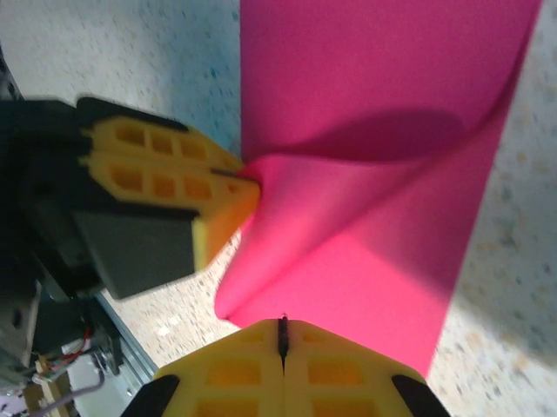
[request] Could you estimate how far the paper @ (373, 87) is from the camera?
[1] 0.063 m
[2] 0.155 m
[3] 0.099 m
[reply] [3]
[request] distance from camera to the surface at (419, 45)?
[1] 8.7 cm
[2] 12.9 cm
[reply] [1]
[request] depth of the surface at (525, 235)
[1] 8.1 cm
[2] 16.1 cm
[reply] [1]
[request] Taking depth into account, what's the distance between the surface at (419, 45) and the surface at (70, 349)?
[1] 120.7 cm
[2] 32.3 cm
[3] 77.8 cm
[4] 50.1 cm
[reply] [4]
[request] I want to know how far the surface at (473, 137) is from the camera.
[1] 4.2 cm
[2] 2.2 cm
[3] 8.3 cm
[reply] [3]
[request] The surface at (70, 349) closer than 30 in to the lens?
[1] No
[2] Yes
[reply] [2]
